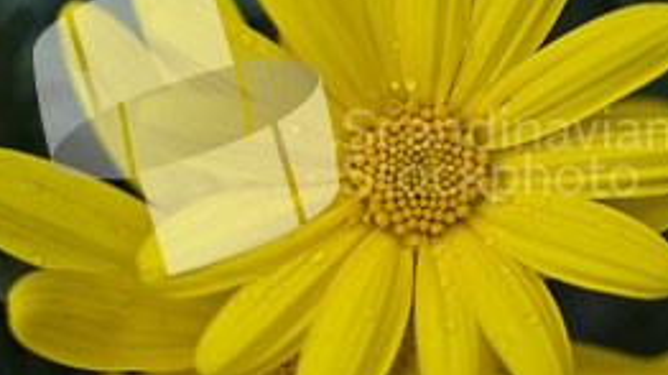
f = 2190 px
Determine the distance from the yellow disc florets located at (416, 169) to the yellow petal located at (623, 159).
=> 2.2 cm.
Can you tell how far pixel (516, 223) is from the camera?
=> 21.5 cm.
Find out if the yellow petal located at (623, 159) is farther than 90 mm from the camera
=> Yes.
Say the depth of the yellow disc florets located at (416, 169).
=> 22.1 cm.
